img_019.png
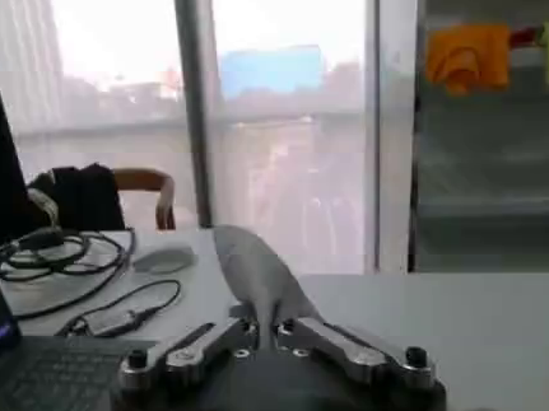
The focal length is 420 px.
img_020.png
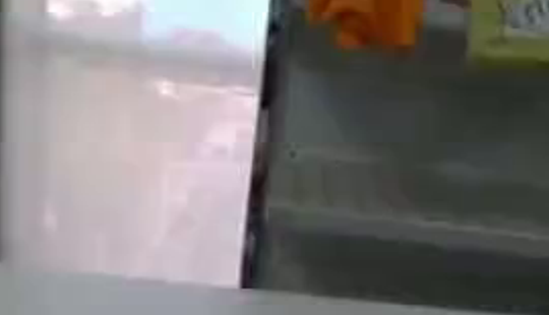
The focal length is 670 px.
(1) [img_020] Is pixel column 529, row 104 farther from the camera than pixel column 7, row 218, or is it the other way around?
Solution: Pixel column 7, row 218.
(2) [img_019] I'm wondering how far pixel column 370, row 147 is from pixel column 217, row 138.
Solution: 2.0 feet.
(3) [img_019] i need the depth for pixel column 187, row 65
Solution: 5.5 feet.
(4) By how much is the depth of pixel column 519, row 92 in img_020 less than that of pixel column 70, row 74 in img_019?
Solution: 0.9 feet.
